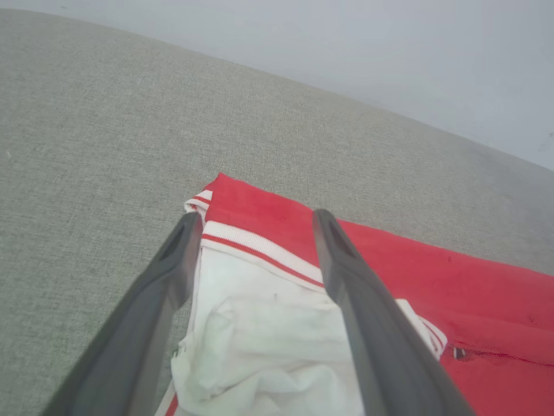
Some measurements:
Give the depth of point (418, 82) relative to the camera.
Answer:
592 millimetres
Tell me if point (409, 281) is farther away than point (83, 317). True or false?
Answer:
true
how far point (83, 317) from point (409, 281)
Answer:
218 millimetres
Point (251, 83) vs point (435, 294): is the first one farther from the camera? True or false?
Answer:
true
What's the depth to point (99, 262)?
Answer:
164 millimetres
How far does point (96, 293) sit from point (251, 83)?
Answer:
291 millimetres
